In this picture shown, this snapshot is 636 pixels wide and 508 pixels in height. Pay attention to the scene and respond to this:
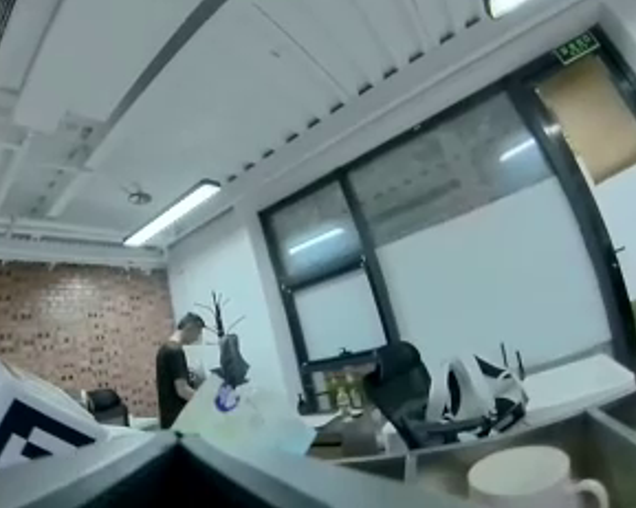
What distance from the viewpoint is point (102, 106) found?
1.436 m

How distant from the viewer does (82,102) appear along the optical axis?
52.73 inches

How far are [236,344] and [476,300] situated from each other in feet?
6.717

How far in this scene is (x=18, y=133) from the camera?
1.644 m

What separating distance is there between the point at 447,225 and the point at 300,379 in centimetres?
202.8

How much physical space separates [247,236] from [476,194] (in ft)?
7.346

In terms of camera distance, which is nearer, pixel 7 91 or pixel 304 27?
pixel 7 91

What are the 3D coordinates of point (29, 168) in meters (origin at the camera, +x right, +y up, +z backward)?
(-2.316, 0.779, -2.017)

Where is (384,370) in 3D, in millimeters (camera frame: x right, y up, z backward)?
(375, -615, -1835)

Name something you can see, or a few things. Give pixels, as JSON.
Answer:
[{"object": "packet", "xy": [254, 427]}]

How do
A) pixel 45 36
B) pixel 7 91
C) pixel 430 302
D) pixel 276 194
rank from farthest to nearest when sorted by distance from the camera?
pixel 276 194, pixel 430 302, pixel 7 91, pixel 45 36

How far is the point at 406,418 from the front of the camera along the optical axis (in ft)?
5.494

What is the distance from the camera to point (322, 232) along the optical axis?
3.622 meters

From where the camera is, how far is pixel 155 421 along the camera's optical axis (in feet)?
9.918

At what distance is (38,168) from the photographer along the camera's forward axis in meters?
2.081

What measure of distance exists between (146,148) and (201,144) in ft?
1.666

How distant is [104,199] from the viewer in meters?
2.922
